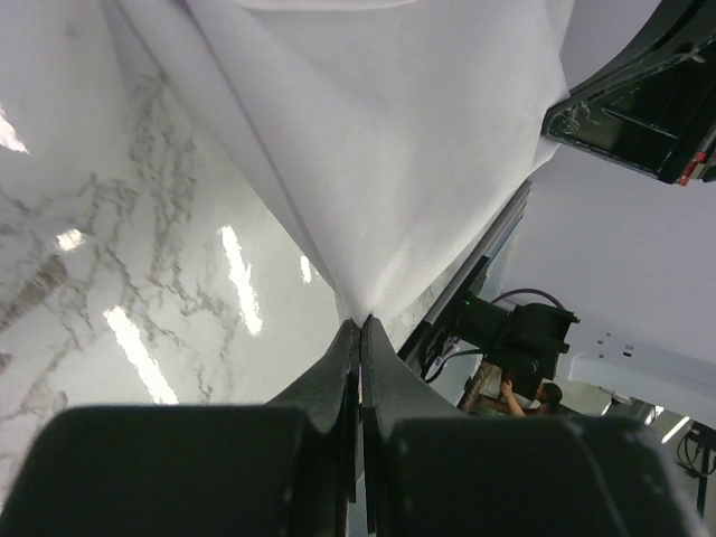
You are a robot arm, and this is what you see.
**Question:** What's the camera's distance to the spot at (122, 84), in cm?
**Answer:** 12.2 centimeters

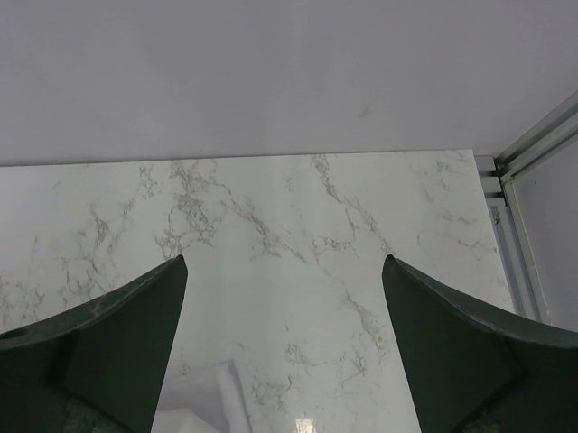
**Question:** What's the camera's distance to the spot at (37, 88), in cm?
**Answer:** 30.0 centimeters

